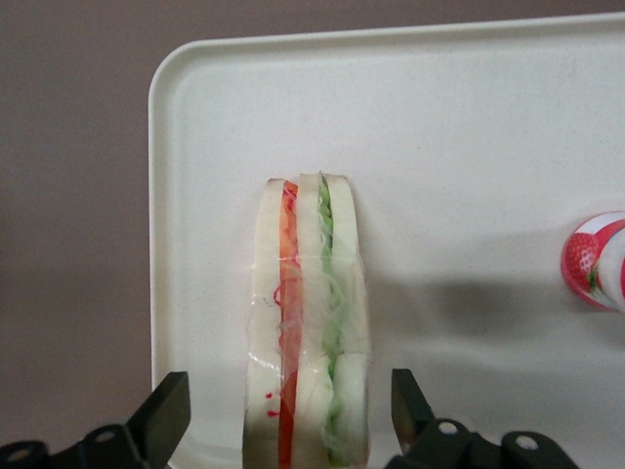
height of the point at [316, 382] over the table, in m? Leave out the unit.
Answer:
0.096
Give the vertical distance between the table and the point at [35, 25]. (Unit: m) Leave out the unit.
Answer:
0.000
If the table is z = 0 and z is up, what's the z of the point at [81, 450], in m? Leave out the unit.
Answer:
0.139
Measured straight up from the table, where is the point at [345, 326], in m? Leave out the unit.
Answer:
0.084
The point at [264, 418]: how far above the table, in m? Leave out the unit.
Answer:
0.101
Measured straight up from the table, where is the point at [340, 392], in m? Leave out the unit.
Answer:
0.094
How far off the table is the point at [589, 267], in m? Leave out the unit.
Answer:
0.032
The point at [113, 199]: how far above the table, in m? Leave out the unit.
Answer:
0.000
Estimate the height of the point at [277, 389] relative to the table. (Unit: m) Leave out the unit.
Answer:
0.098
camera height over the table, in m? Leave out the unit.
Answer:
0.214
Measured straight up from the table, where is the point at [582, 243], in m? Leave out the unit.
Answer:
0.022
